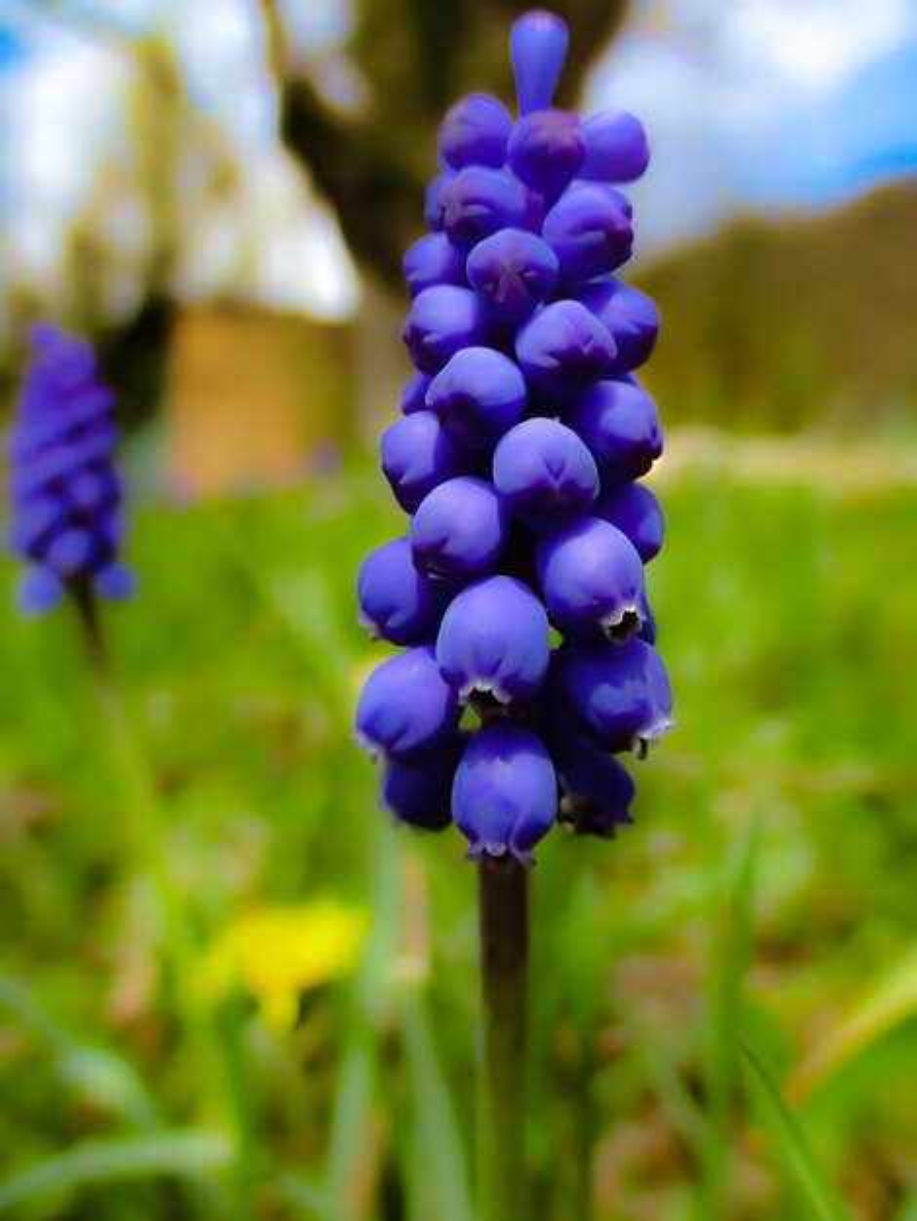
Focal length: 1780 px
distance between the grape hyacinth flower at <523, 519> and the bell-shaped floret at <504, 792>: 1 cm
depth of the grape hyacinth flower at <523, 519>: 7 cm
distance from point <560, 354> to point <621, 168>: 1 cm
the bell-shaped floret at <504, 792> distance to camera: 7 cm
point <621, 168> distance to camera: 8 cm
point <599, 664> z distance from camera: 8 cm
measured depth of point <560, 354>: 7 cm
